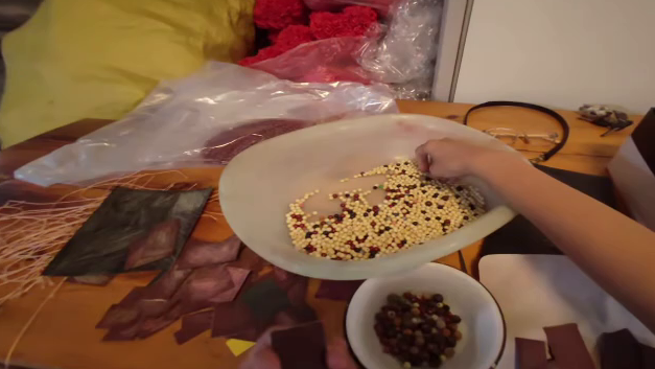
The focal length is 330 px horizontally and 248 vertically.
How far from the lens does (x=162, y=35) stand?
75.9cm

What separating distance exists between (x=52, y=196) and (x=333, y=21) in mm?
671

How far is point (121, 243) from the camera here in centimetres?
40.3

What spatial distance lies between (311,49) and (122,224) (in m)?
0.611

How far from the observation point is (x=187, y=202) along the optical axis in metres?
0.449

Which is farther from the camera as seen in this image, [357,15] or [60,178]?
[357,15]

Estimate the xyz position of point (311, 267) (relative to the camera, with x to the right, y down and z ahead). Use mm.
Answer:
(-9, 79, 251)

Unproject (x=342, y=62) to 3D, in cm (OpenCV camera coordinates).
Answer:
(3.7, -38.7, 76.9)

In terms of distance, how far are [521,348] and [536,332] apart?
1.9 cm

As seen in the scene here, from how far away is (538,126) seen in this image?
52.3cm

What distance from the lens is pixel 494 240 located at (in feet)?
1.183

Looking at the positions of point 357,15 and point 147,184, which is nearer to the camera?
point 147,184

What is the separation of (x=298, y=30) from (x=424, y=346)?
0.845 m

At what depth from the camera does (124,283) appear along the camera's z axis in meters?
0.358

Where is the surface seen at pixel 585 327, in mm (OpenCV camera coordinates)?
(202, 149, 238)

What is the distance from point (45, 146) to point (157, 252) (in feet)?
1.275

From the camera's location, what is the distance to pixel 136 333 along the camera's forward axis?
31.2 centimetres

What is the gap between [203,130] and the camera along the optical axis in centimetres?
60.0

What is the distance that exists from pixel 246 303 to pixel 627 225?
31.0 centimetres

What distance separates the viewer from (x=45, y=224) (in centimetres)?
44.9
